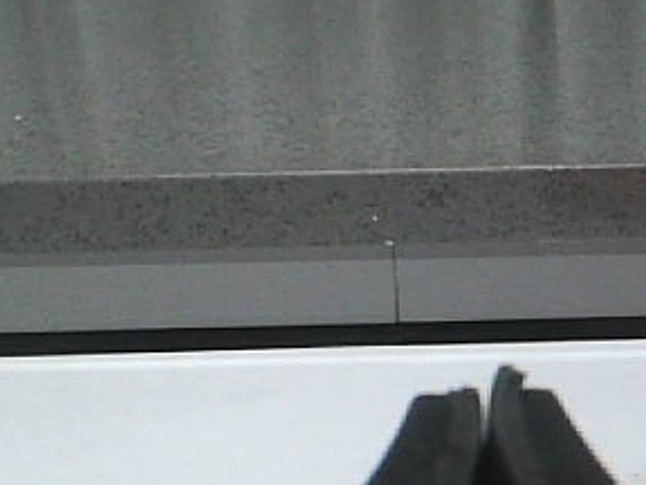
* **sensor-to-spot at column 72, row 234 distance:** 58.0 cm
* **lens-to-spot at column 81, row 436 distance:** 52.8 cm
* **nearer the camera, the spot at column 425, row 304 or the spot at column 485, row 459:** the spot at column 485, row 459
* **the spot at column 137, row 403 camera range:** 55.2 cm
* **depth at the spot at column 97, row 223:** 57.5 cm
